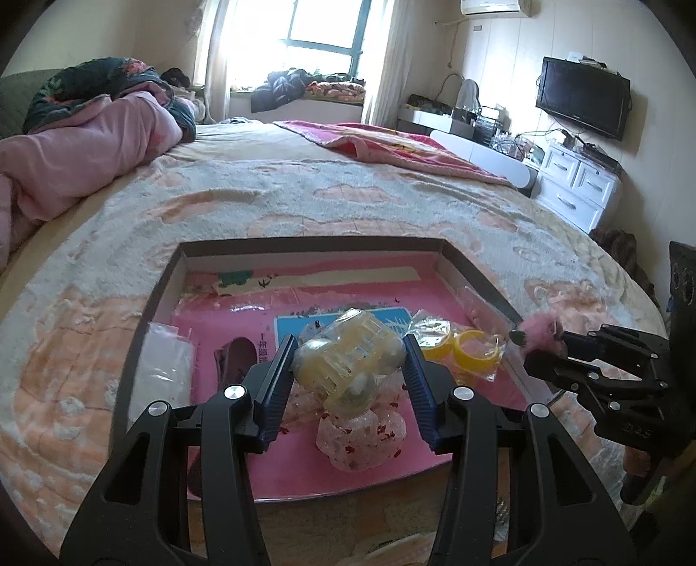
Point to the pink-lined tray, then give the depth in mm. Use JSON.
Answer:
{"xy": [305, 242], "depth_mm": 270}

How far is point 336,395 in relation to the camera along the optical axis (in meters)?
0.091

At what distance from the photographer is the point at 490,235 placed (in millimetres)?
454

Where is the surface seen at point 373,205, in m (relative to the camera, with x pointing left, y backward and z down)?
(-0.047, -0.461, -0.127)

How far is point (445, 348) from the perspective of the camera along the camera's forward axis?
182mm

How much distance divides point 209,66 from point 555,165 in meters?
2.777

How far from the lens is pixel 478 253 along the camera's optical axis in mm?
385

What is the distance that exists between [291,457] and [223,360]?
0.071m

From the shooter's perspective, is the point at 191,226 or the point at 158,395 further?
the point at 191,226

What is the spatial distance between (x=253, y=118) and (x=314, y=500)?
2.801 m

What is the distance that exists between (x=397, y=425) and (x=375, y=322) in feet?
0.203

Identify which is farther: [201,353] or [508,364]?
[508,364]

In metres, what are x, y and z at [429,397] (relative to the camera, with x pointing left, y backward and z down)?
(-0.026, -0.076, 0.038)

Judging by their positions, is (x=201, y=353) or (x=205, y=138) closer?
(x=201, y=353)

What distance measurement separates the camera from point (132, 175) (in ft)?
1.520

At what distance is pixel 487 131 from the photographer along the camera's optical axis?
1.893m

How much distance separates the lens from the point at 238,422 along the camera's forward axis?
0.217 ft

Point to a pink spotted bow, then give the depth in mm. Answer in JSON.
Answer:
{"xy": [361, 440], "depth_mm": 107}

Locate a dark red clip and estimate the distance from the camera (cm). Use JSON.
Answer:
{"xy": [235, 353], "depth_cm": 15.2}

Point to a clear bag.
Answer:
(165,362)

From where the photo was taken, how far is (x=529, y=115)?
1.506 m
